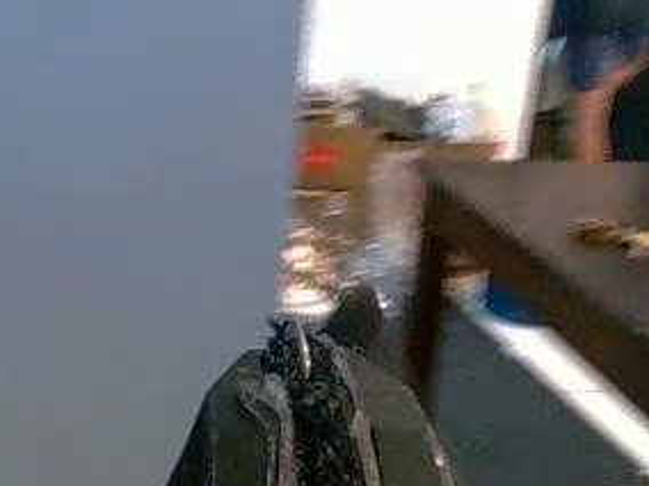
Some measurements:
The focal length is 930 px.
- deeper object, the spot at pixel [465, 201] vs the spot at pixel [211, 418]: spot at pixel [465, 201]
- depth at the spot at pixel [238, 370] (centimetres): 9.4
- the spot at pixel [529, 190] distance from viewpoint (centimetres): 94.8
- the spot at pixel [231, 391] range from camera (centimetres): 8.9
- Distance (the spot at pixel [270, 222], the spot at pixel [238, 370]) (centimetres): 67.6
